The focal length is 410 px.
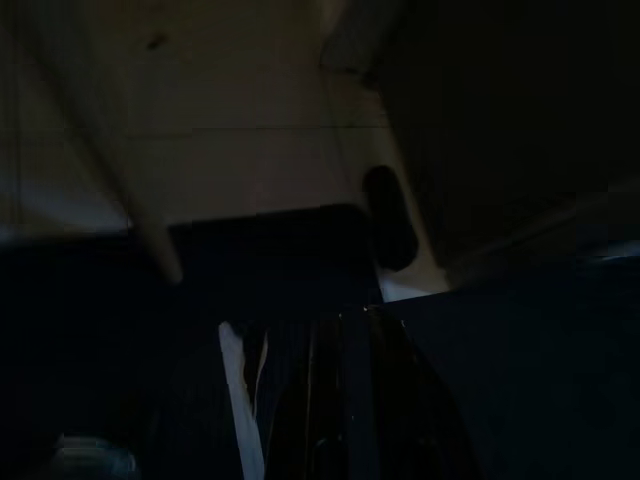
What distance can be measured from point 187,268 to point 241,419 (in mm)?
249

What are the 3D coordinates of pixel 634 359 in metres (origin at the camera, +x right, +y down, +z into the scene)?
(0.691, 0.272, 0.878)

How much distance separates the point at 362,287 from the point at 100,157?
48.5cm

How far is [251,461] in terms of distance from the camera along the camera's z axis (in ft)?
1.94

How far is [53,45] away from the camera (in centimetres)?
26.0

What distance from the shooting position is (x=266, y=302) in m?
0.67

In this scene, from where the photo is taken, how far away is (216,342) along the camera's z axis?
62.8 centimetres

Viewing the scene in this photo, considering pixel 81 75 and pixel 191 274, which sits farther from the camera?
pixel 191 274

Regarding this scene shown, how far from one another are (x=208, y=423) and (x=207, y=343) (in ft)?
0.38

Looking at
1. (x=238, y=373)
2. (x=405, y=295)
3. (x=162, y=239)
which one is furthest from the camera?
(x=405, y=295)

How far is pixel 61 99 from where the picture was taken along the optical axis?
30.2cm

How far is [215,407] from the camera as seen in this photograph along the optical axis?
23.60 inches

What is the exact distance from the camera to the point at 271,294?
674mm

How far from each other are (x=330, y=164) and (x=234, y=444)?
0.52 metres

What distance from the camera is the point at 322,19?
0.85 meters

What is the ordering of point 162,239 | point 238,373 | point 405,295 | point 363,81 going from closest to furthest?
point 162,239
point 238,373
point 405,295
point 363,81

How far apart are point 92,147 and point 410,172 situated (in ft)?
1.97

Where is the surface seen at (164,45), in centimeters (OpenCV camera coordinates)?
(-30.7, -37.3, 77.7)

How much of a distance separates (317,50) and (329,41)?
8.9cm

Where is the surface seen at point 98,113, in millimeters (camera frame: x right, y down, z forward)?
(-178, -98, 317)

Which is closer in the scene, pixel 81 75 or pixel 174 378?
pixel 81 75

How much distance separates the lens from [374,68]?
870 mm

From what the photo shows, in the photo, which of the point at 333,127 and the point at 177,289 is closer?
the point at 177,289
